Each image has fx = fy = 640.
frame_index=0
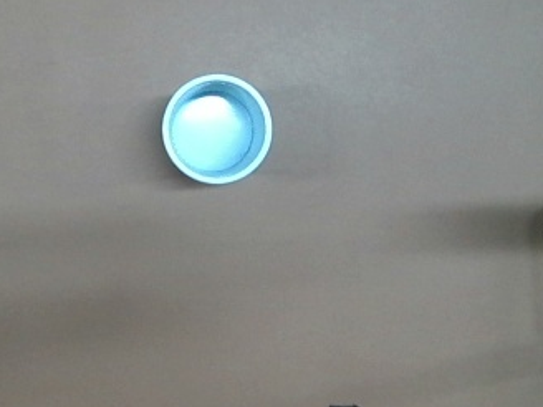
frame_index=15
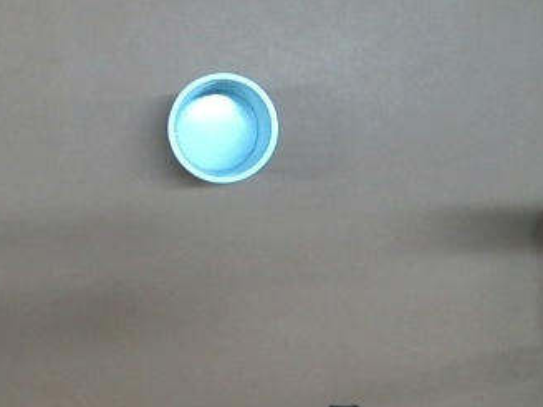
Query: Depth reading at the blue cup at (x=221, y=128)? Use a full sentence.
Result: The z-distance from the camera to the blue cup at (x=221, y=128) is 60.9 centimetres.
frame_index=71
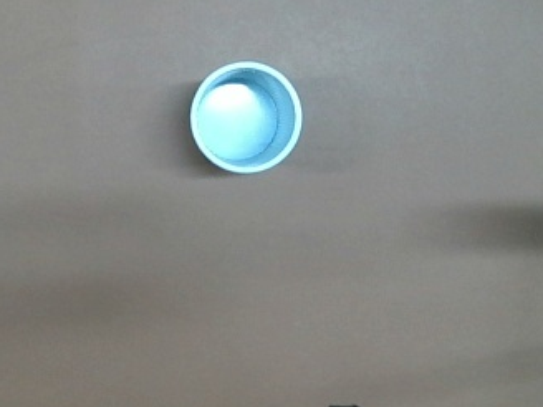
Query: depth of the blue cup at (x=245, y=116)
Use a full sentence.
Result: The estimated depth of the blue cup at (x=245, y=116) from the camera is 60.5 centimetres.
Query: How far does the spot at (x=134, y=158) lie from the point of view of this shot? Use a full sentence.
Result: The depth at the spot at (x=134, y=158) is 60.5 centimetres.
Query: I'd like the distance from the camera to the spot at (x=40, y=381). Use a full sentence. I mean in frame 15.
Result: From the lens, the spot at (x=40, y=381) is about 62.5 centimetres away.
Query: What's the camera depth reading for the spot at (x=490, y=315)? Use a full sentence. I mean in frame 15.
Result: The camera sees the spot at (x=490, y=315) at a depth of 67.6 centimetres.
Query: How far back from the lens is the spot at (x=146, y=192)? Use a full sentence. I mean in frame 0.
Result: The spot at (x=146, y=192) sits 61.8 centimetres from the camera.
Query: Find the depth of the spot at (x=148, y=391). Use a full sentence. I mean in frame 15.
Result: Relative to the camera, the spot at (x=148, y=391) sits at a depth of 64.0 centimetres.
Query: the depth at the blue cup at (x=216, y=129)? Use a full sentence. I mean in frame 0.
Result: The blue cup at (x=216, y=129) sits 61.0 centimetres from the camera.
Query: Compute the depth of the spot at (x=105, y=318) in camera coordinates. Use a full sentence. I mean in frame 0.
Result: Looking through the camera, the spot at (x=105, y=318) is about 62.7 centimetres away.
